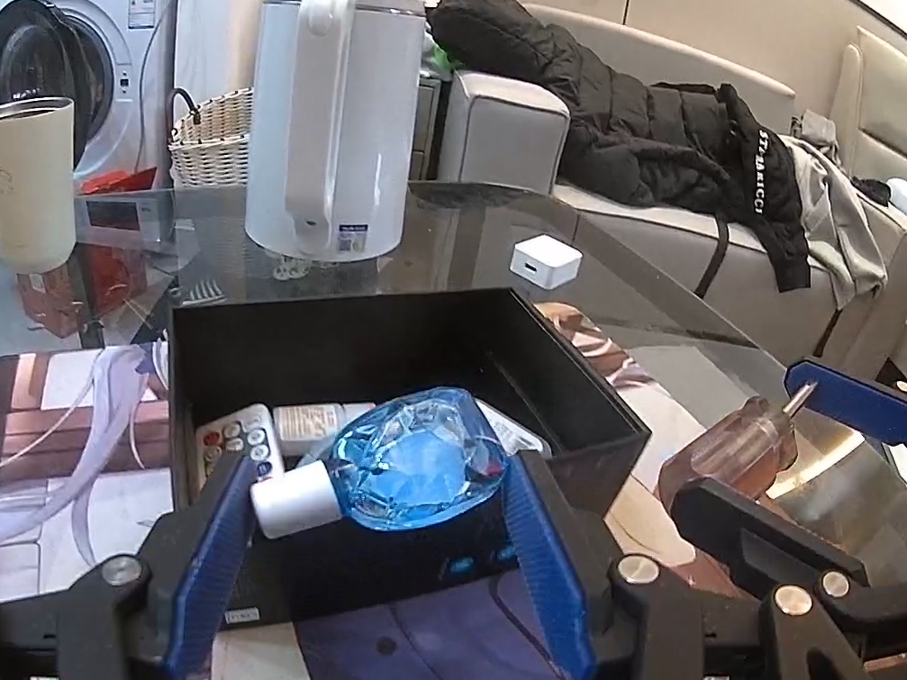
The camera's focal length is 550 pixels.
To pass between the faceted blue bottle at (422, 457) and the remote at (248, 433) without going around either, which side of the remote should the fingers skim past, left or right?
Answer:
right
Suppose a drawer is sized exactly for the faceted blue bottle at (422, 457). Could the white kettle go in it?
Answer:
no
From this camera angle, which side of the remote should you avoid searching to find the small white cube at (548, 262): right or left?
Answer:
left
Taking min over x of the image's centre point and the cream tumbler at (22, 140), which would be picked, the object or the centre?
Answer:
the object
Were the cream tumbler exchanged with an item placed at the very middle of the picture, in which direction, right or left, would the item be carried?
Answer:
left
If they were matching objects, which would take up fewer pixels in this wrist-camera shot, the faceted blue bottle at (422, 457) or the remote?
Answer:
the remote
